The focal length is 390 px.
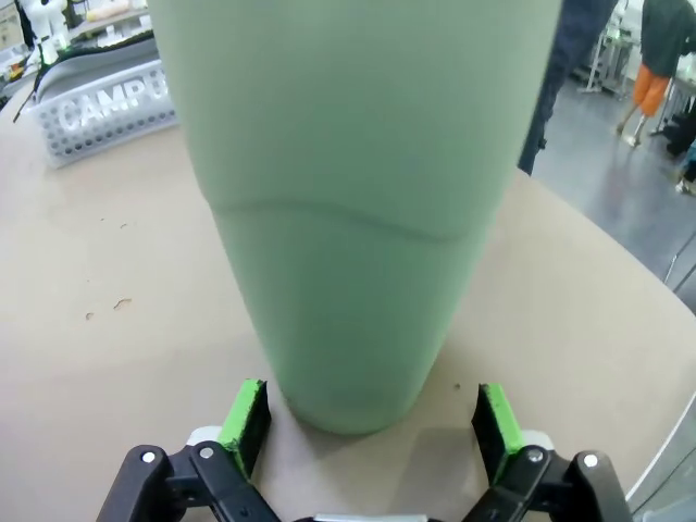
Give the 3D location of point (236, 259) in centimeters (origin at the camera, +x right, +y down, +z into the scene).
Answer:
(-2.7, -0.3, 9.2)

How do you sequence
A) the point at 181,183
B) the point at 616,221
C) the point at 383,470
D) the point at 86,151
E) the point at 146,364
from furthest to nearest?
the point at 616,221, the point at 86,151, the point at 181,183, the point at 146,364, the point at 383,470

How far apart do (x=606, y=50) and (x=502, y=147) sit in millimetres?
4874

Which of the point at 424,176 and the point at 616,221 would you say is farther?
the point at 616,221

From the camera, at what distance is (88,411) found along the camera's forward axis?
6.00 inches

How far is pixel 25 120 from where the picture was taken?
0.469m

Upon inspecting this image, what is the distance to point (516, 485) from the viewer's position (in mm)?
78

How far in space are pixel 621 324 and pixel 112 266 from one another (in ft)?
1.045

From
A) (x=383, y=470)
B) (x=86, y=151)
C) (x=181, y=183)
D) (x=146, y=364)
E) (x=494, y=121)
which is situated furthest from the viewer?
(x=86, y=151)

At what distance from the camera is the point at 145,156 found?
0.325 m

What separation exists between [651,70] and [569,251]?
10.078 ft

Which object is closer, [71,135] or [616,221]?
[71,135]

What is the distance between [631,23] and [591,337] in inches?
200.55

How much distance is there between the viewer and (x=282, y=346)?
11.1 centimetres

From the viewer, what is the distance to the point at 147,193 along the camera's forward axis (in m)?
0.280

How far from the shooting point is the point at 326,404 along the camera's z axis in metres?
0.131

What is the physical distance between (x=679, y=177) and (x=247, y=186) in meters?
3.292

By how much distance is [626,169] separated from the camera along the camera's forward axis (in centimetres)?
210.4

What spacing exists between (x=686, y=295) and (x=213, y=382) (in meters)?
1.950

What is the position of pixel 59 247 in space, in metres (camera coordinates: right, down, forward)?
(-0.215, -0.017, 0.235)

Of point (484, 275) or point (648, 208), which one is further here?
point (648, 208)

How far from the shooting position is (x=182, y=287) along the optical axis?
0.211 m

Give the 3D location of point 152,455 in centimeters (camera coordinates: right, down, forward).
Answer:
(-5.1, 4.8, 8.5)
